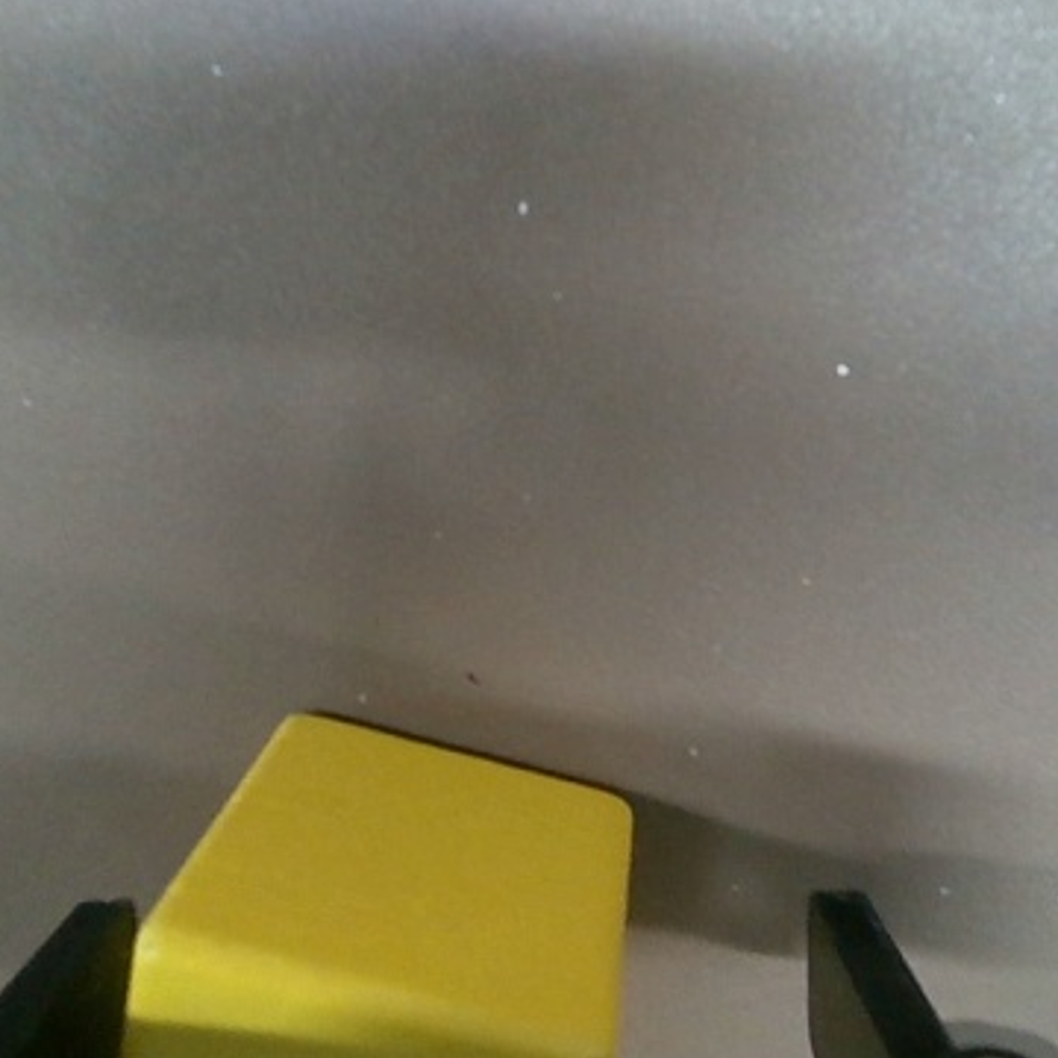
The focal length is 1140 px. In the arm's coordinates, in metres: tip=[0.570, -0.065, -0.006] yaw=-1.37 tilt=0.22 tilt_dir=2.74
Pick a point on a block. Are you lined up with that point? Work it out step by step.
Block: pixel (377, 1006)
Going straight down, the gripper lands at: (476, 918)
Error right in the image ≈ -0.002 m
Error up in the image ≈ 0.020 m, after correcting for the viewing angle (in raw pixels, the point is below the landing spot)
Image right, in the arm's axes = (cos(yaw), sin(yaw)) = (cos(-1.37), sin(-1.37)) = (0.199, -0.980)
Image up, in the arm's axes = (-sin(yaw), cos(yaw)) = (0.980, 0.199)
Move = error right × image right + error up × image up = -0.002 × (0.199, -0.980) + 0.020 × (0.980, 0.199) = (0.019, 0.006) m
Goal = tip + move = (0.570, -0.065) + (0.019, 0.006) = (0.589, -0.059) m
Length of the move = √(0.019² + 0.006²) = 0.01992 m
Lined up (within 0.02 m)? 0.01992 < 0.02, so yes
